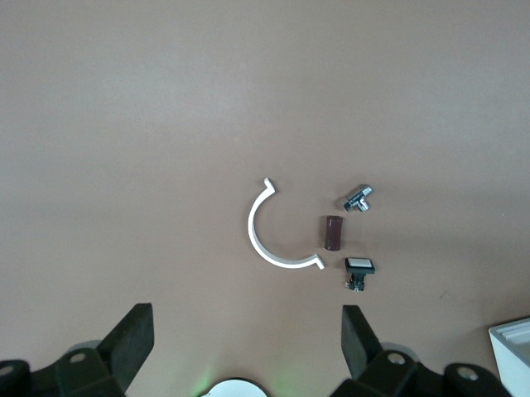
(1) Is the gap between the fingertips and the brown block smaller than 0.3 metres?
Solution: no
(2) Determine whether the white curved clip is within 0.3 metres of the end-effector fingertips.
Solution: no
